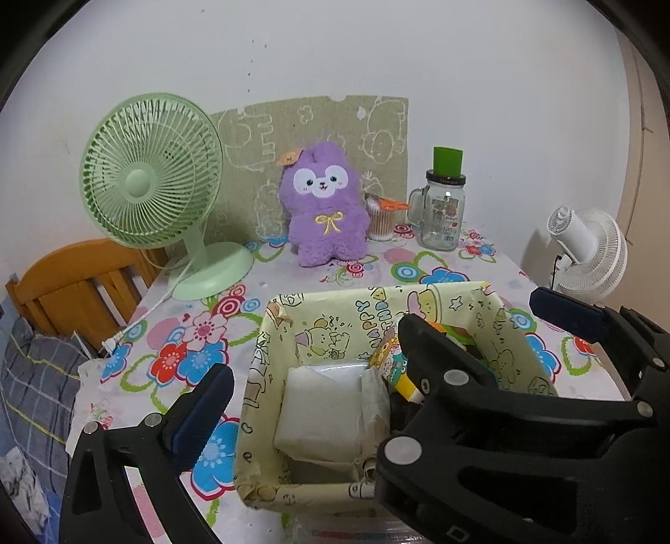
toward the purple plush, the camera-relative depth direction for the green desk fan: farther
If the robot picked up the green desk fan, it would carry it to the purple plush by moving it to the right in the frame.
